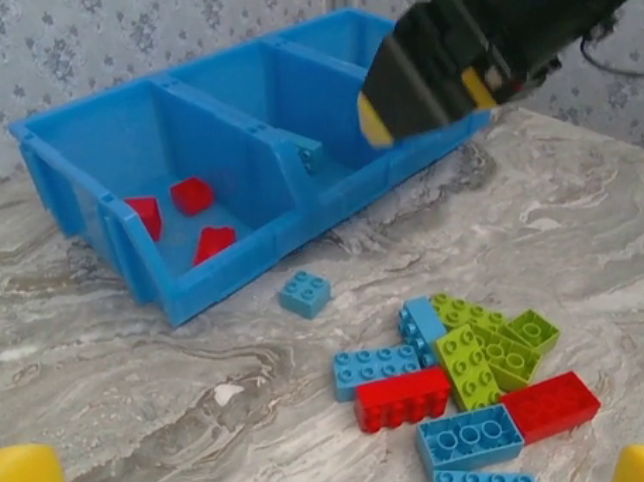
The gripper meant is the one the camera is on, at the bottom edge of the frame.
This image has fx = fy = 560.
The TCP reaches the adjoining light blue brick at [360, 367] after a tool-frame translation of 19 mm to the right, 171 mm down and 270 mm forward.
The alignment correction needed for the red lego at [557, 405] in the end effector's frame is 155 mm to the right and 178 mm down.
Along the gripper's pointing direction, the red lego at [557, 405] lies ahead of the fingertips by 237 mm.
